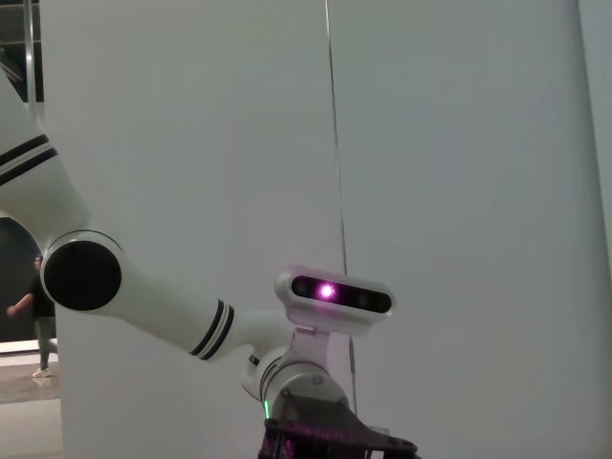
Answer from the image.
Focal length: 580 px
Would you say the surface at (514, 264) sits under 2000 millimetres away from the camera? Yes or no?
Yes
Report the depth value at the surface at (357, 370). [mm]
About 792 millimetres
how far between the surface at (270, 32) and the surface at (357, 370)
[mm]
About 462 millimetres
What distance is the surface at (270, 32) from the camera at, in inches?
About 29.3 inches
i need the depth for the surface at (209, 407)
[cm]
About 74.1 centimetres
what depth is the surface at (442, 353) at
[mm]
About 803 millimetres
